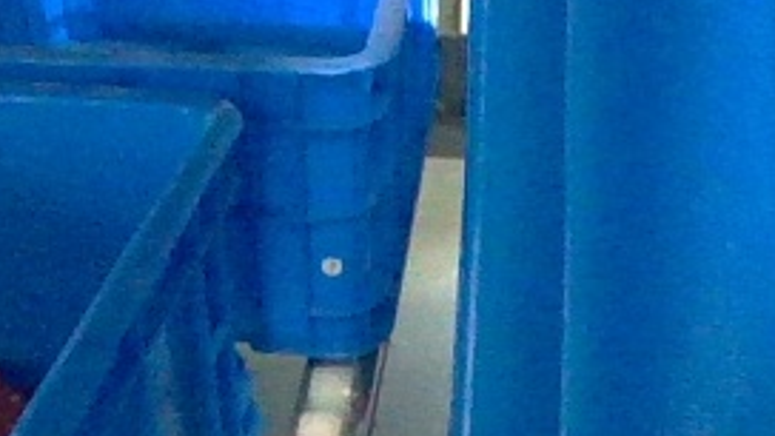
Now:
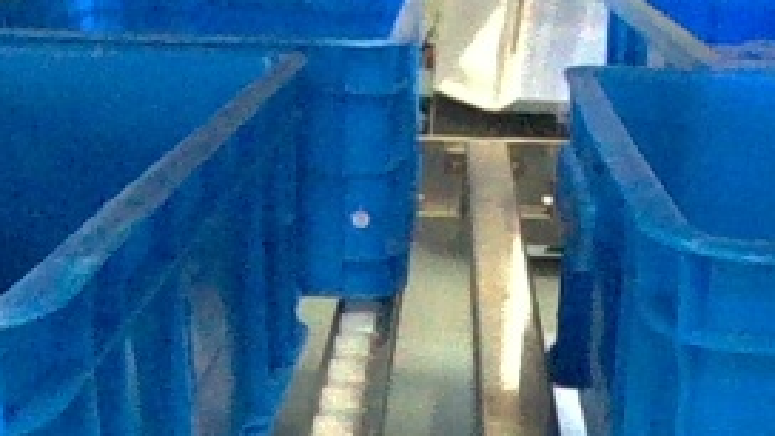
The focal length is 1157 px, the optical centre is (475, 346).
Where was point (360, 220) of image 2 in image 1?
[332, 268]
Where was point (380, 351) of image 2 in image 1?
out of view
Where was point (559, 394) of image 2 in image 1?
out of view
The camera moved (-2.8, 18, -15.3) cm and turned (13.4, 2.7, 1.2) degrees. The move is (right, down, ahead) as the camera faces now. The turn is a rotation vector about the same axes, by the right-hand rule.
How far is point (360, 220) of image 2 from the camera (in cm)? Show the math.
Match in image 1: (332, 268)
Lens distortion: small
With the camera's turn undone = (332, 268) rotated by (-13.4, -2.7, -1.2) degrees = (275, 545)
Disparity in y = 545 - 220 = 325 px
Pixels from centre = 545 - 346 = 199 px
Depth = (focal length * move down - pixels from centre * move ahead) / disparity = (1157 * 18 - 199 * (-15.3)) / 325 = (20826 - (-3044.7)) / 325 = 23870.7 / 325 = 73.4 cm
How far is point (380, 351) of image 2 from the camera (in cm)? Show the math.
Match in image 1: out of view, so can't triangulate
Depth ≈ 69.5 cm
